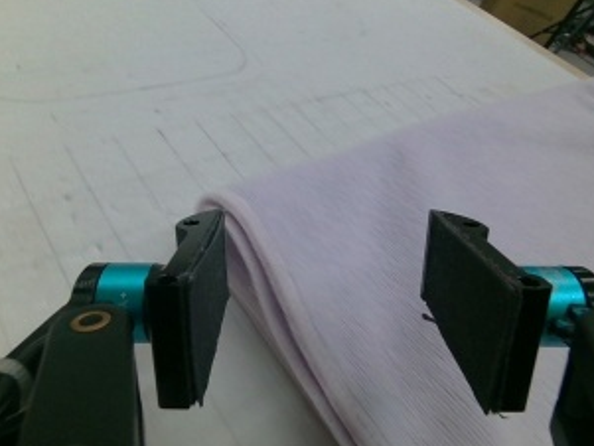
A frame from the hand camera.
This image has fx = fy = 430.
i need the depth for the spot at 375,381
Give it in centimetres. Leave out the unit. 13.3
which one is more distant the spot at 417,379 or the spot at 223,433 spot at 417,379
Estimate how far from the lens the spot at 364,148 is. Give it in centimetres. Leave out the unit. 22.3
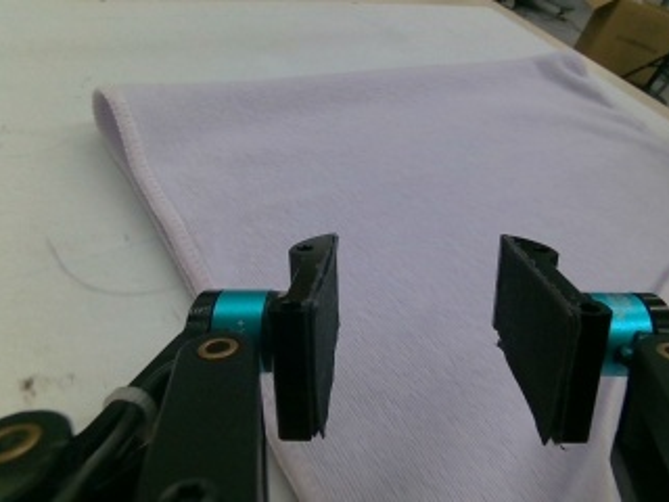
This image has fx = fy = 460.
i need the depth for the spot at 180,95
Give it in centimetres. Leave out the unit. 24.1
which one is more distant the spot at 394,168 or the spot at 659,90 spot at 659,90
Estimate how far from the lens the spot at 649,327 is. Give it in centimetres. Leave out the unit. 7.2
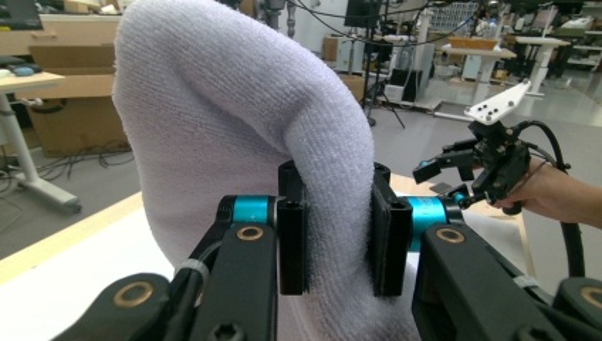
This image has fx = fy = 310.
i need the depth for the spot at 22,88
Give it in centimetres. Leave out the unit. 116.4
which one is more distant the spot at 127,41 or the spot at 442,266 spot at 127,41
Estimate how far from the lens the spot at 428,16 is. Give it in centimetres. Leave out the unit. 322.8
